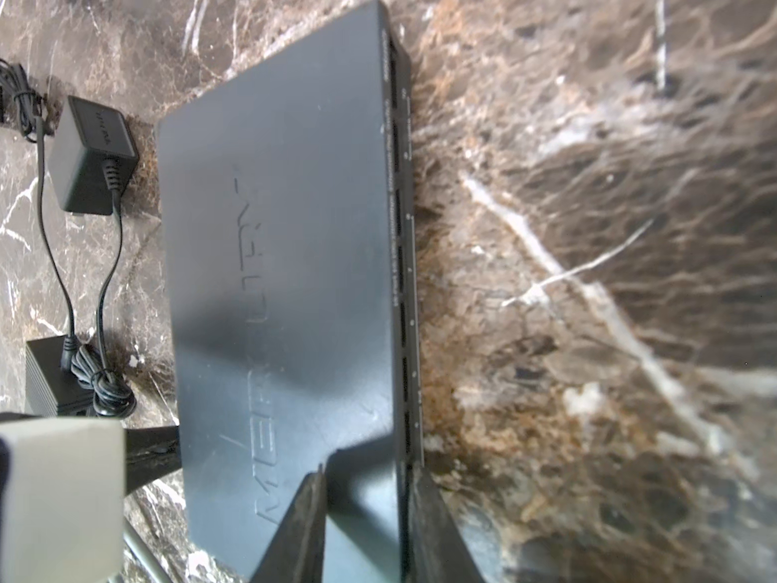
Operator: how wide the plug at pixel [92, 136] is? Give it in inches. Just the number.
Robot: 1.8
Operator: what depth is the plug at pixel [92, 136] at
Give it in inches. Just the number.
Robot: 6.9
